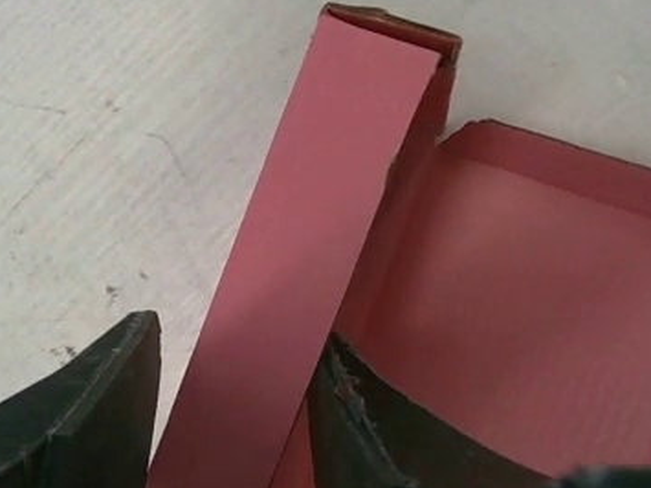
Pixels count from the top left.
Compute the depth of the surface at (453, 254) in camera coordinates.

roughly 200 mm

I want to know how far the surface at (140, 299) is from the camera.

roughly 216 mm

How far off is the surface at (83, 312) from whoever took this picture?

roughly 218 mm

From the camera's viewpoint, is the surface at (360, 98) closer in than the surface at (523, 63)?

yes

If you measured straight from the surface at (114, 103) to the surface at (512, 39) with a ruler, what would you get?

roughly 118 mm

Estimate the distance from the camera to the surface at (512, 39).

roughly 203 mm

